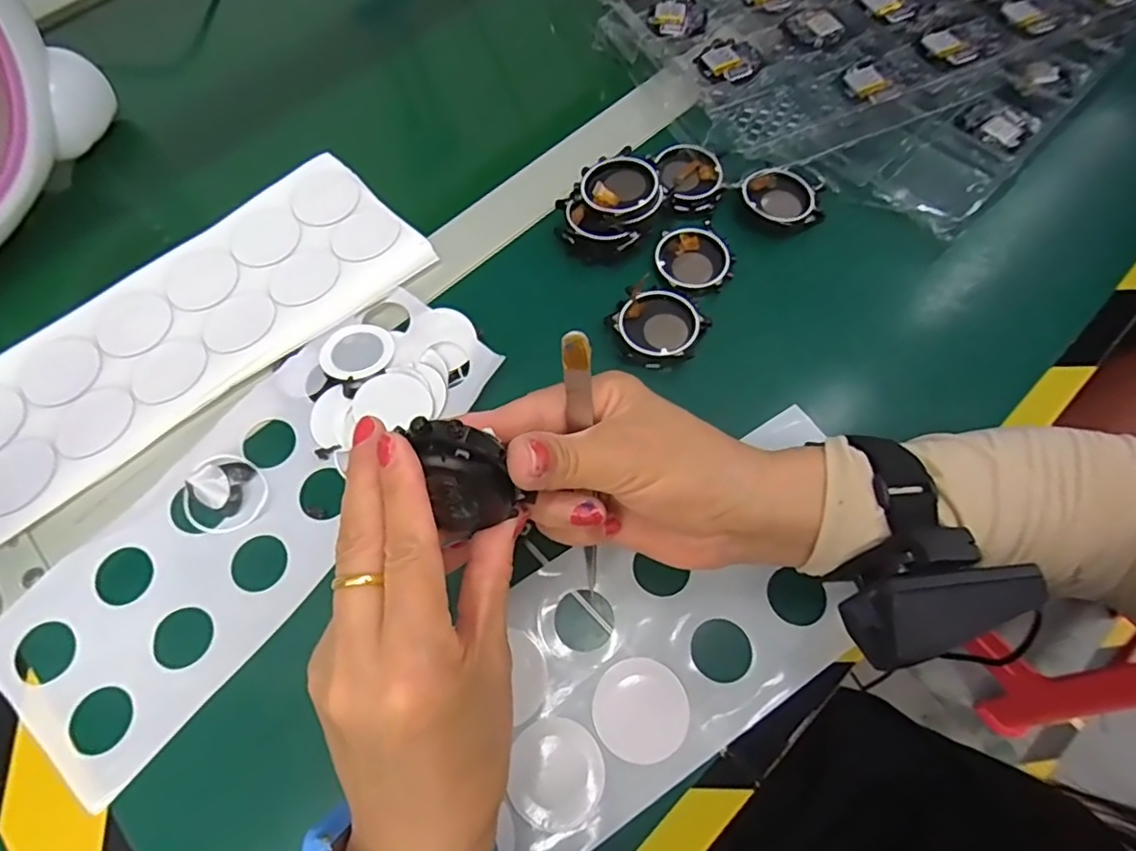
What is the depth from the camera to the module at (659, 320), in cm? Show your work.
Edges: (618, 302), (693, 349)
True size across the view: about 5.1 cm
Size in the image = sqrt((693 - 618)^2 + (349 - 302)^2) = 89 px
Focal length: about 620 px
Distance = focal length * true size / size in the image = 620 * 5.1 / 89 = 35.5 cm
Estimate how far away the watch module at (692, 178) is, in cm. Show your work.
Edges: (659, 178), (723, 178)
True size across the view: about 4.1 cm
Size in the image = 723 - 659 = 64 px
Distance = focal length * true size / size in the image = 620 * 4.1 / 64 = 39.7 cm
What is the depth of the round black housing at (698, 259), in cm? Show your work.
Edges: (653, 258), (732, 258)
True size across the view: about 4.8 cm
Size in the image = 732 - 653 = 79 px
Distance = focal length * true size / size in the image = 620 * 4.8 / 79 = 37.7 cm
